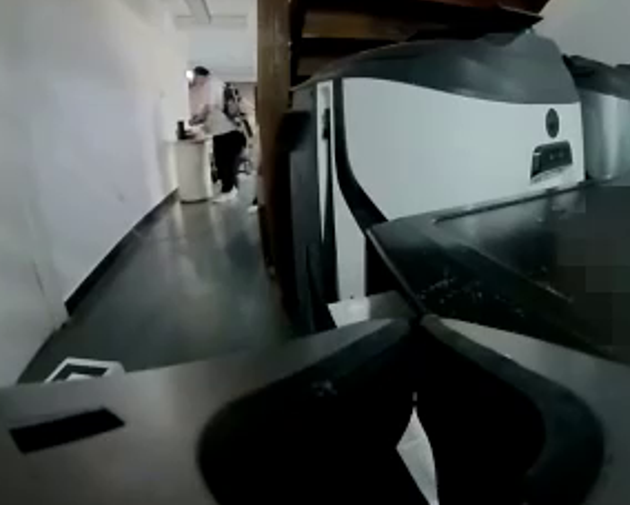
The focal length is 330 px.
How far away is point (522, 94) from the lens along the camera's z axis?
0.425m

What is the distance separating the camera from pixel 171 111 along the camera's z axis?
4733 mm

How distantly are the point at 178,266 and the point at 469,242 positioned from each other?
2.732 m

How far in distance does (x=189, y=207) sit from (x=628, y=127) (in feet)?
14.996

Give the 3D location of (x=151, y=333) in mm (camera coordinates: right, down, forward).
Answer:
(-875, 454, 1888)

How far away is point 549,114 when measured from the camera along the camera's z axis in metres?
0.454

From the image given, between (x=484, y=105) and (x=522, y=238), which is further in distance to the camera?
(x=484, y=105)

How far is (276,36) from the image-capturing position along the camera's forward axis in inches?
56.24

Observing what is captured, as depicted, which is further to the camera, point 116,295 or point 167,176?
point 167,176

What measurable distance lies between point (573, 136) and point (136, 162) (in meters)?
3.886

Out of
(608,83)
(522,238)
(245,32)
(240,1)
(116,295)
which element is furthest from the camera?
(245,32)

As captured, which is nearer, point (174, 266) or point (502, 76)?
point (502, 76)

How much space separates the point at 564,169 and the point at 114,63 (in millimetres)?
3583

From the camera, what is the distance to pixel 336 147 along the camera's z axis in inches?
25.33

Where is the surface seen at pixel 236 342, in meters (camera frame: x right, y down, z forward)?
(-0.395, 0.449, 1.787)

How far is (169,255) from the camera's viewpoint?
9.589 ft

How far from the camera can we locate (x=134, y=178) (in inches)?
134.99

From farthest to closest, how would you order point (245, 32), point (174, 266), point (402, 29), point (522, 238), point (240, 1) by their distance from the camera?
point (245, 32)
point (240, 1)
point (174, 266)
point (402, 29)
point (522, 238)

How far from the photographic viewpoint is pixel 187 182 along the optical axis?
467.3 centimetres

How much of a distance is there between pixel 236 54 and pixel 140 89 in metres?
2.194

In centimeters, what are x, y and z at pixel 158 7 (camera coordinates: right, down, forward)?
(-226.8, -295.9, 366.7)

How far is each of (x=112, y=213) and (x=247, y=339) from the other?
6.314 ft

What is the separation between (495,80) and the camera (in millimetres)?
411
